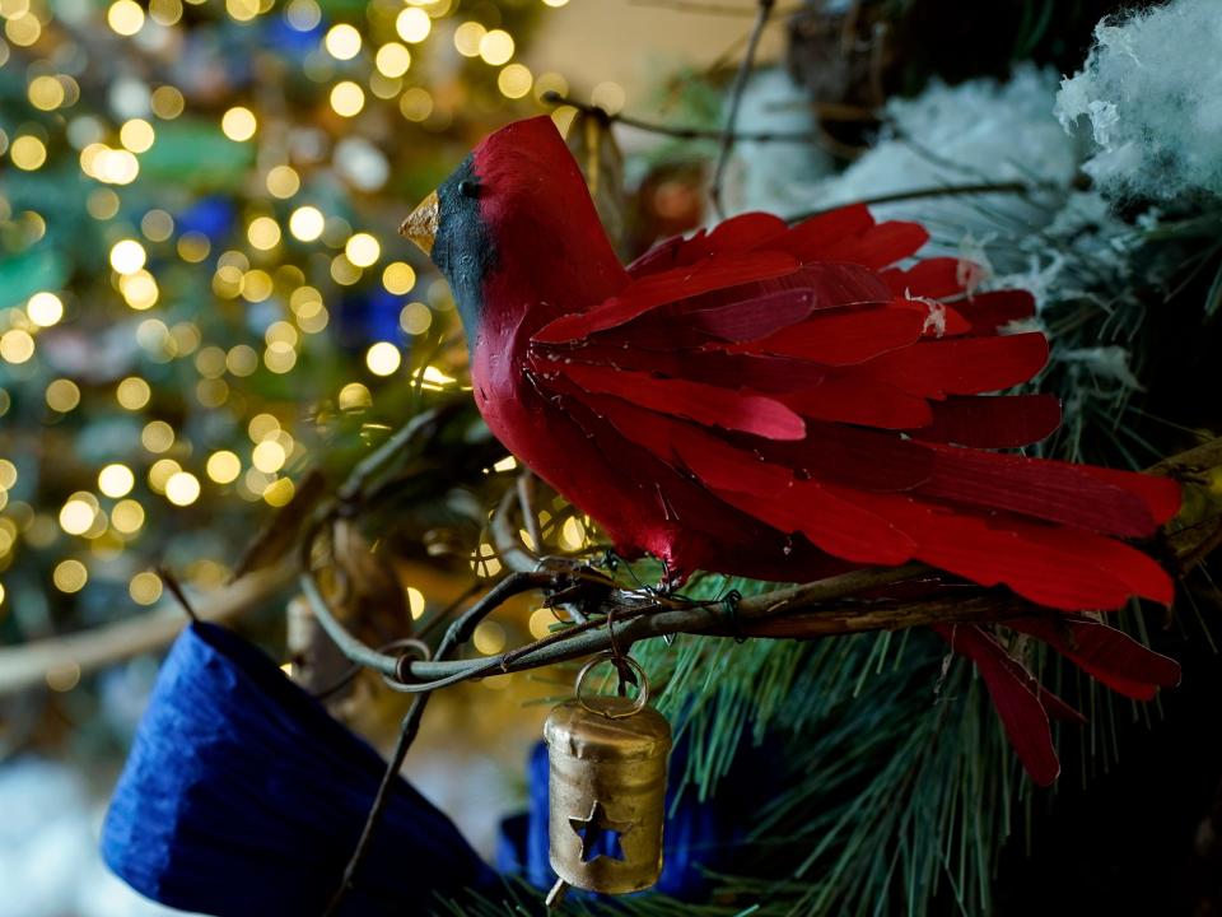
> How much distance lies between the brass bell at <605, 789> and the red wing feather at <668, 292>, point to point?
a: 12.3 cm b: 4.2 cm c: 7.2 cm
a
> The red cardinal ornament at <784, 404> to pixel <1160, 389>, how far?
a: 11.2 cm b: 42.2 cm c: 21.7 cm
c
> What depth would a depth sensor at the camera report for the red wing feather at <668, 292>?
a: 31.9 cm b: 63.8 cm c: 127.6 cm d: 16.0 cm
a
